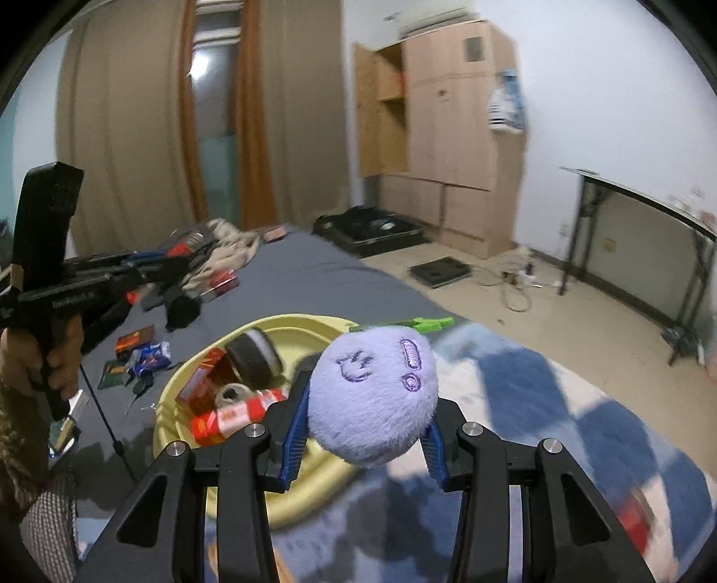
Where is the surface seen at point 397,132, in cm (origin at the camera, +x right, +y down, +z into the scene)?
(35.6, -159.3, 223.1)

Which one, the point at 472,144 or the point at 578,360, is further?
the point at 472,144

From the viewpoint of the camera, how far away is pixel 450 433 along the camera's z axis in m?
0.076

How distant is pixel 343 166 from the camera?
90.38 inches

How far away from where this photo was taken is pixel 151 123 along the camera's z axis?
1268 millimetres

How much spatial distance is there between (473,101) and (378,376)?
2041 mm

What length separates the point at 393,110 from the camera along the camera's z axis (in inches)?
83.43

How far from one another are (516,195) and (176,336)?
225.2cm

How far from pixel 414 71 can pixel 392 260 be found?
1.568 m

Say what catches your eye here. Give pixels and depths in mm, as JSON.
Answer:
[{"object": "round purple plush toy", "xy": [374, 395], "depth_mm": 86}, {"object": "blue-and-white checked blanket", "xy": [560, 404], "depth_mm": 245}, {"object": "basin", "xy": [309, 324], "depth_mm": 378}]

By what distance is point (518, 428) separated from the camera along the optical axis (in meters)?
0.239

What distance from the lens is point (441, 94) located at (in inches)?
61.22

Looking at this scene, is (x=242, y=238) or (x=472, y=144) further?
(x=472, y=144)

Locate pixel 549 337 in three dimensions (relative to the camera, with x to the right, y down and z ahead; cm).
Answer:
(98.9, 16.9, 120.8)

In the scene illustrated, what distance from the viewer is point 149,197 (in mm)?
1512

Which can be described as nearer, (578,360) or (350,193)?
(578,360)

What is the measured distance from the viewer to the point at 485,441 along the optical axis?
68 millimetres

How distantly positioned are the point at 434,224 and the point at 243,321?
2.007m
